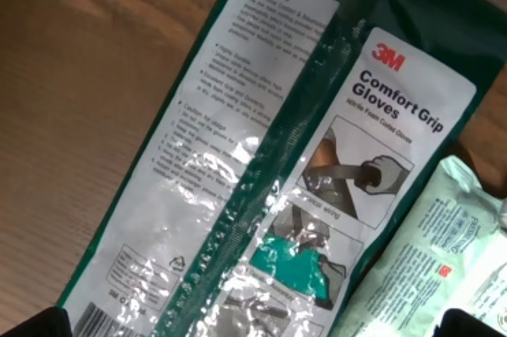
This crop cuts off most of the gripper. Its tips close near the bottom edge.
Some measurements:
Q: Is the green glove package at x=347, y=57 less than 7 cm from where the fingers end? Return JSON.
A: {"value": false}
